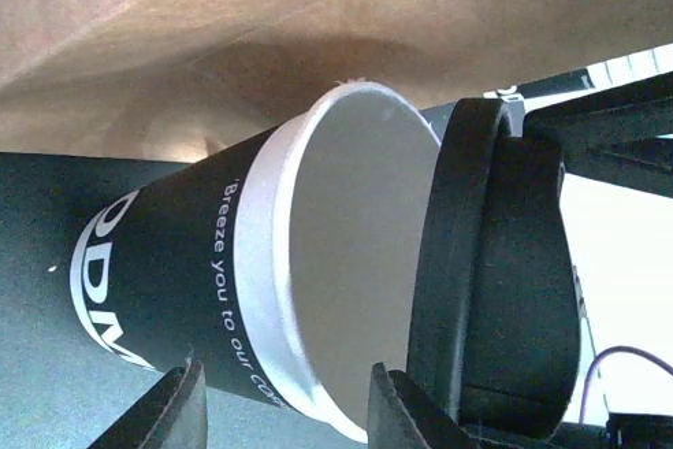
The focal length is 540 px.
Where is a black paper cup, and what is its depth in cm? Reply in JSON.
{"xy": [263, 263], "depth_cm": 10.5}
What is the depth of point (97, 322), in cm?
16.5
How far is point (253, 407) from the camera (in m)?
0.239
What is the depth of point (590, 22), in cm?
12.6
